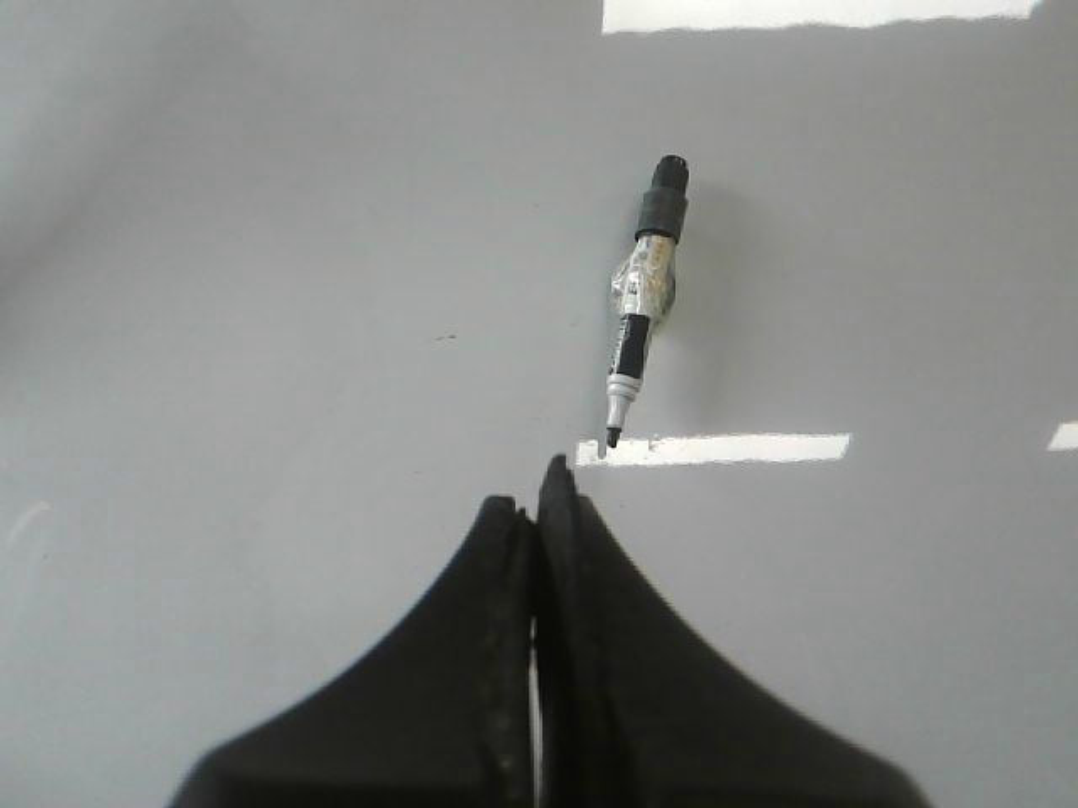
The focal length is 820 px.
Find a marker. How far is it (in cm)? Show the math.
Position in the image: (642, 285)
Endpoints: (613, 297), (671, 305)
Apparent span = sqrt((671 - 613)^2 + (305 - 297)^2) = 59 px
Actual span: about 2.7 cm
Depth = focal length * actual span / apparent span = 820 * 2.7 / 59 = 37.5 cm
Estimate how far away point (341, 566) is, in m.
0.360
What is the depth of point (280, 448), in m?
0.370
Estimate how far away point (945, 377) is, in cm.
38.0
